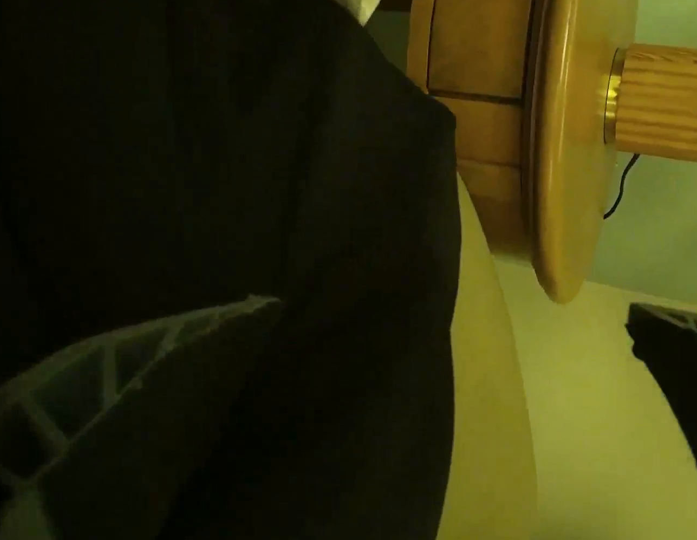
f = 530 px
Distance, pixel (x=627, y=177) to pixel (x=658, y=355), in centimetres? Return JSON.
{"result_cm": 106.5}
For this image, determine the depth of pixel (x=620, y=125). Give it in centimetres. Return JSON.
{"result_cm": 48.1}
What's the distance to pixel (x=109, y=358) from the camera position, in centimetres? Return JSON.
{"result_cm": 8.7}
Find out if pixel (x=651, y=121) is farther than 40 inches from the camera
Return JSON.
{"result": false}
